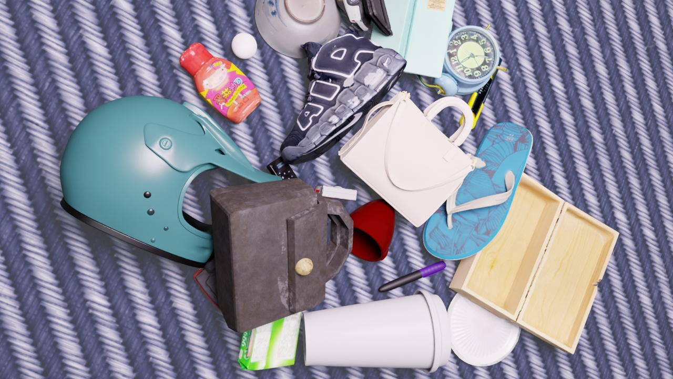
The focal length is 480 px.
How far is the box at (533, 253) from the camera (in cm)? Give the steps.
Edges: (460, 260), (583, 330)
True size across the line of sight ≈ 25.6 cm
Apparent size = sqrt((583 - 460)^2 + (330 - 260)^2) = 142 px
Distance from the camera = focal length * true size / apparent size = 480 * 25.6 / 142 = 86.5 cm
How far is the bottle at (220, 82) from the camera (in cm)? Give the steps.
Edges: (185, 49), (251, 112)
True size across the line of sight ≈ 14.3 cm
Apparent size = sqrt((251 - 185)^2 + (112 - 49)^2) = 91 px
Distance from the camera = focal length * true size / apparent size = 480 * 14.3 / 91 = 75.4 cm
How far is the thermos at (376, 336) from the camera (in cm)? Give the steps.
Edges: (303, 332), (450, 332)
True size across the line of sight ≈ 23.8 cm
Apparent size = 450 - 303 = 147 px
Distance from the camera = focal length * true size / apparent size = 480 * 23.8 / 147 = 77.7 cm
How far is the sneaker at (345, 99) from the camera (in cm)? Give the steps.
Edges: (346, 33), (318, 157)
True size across the line of sight ≈ 20.3 cm
Apparent size = sqrt((346 - 318)^2 + (157 - 33)^2) = 127 px
Distance from the camera = focal length * true size / apparent size = 480 * 20.3 / 127 = 76.7 cm
